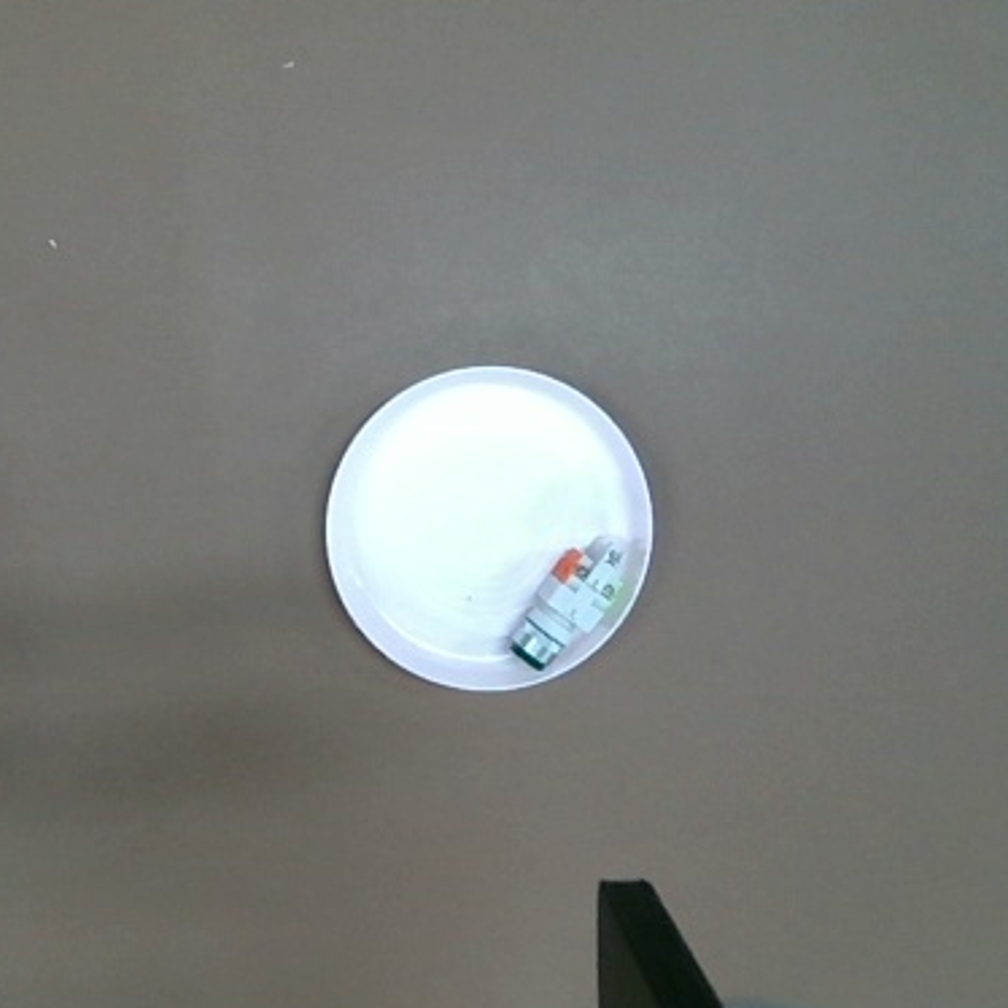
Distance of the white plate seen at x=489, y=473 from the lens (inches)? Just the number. 23.6
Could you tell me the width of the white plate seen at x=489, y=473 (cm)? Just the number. 18.5
